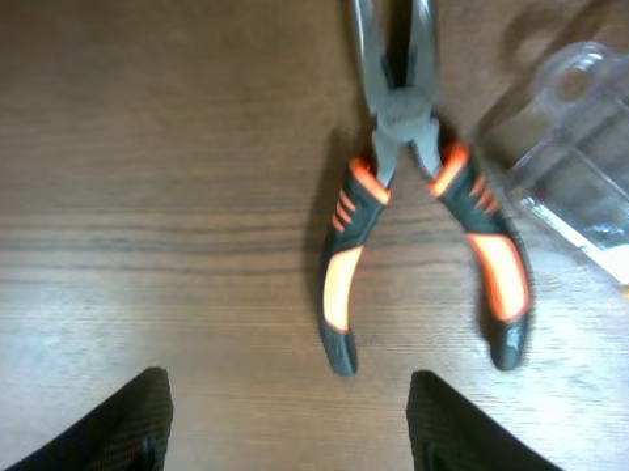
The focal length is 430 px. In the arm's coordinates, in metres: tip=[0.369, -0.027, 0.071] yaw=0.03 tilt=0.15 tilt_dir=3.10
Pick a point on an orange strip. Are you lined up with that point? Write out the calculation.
Orange strip: pixel (346, 259)
Spot straight below the gripper: (319, 246)
Gap right in the picture ≈ 0.010 m
Gap up in the picture ≈ -0.001 m
Picture right, in the arm's axes = (cos(yaw), sin(yaw)) = (cos(0.03), sin(0.03)) = (1.000, 0.030)
Picture up, in the arm's axes = (-sin(yaw), cos(yaw)) = (-0.030, 1.000)
Move = gap right * picture right + gap up * picture up = 0.010 * (1.000, 0.030) + (-0.001) * (-0.030, 1.000) = (0.010, -0.001) m
New position = tip + move = (0.369, -0.027) + (0.010, -0.001) = (0.379, -0.028) m
Distance to move = sqrt(0.010^2 + (-0.001)^2) = 0.010 m
Lined up (within 0.02 m)? 0.010 < 0.02, so yes
